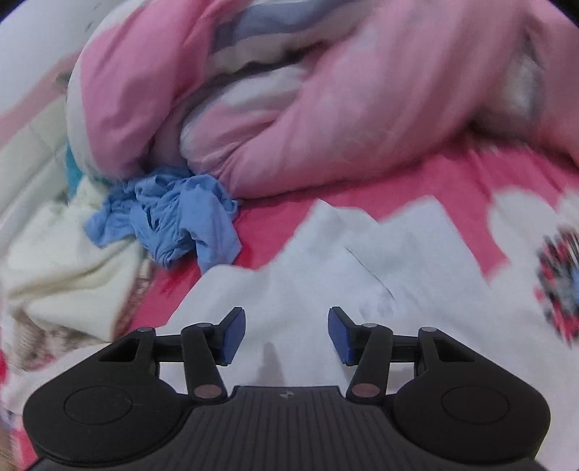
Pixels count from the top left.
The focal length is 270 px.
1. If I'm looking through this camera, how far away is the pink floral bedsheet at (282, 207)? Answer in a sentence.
The camera is separated from the pink floral bedsheet at (282, 207) by 30.8cm.
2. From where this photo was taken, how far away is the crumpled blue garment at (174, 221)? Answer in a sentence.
From the lens, the crumpled blue garment at (174, 221) is about 29.0cm away.
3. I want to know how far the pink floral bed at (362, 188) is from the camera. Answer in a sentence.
The distance between the camera and the pink floral bed at (362, 188) comes out to 27.3cm.
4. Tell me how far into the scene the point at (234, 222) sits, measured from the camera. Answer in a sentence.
The point at (234, 222) appears at a camera distance of 32.9cm.
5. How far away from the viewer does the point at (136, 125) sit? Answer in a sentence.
Measured from the camera, the point at (136, 125) is 27.5cm away.
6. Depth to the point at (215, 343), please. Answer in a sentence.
Measured from the camera, the point at (215, 343) is 8.9cm away.
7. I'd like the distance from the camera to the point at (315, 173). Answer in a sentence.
The image puts the point at (315, 173) at a depth of 29.0cm.
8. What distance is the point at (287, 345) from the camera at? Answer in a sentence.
Seen from the camera, the point at (287, 345) lies at a depth of 19.4cm.
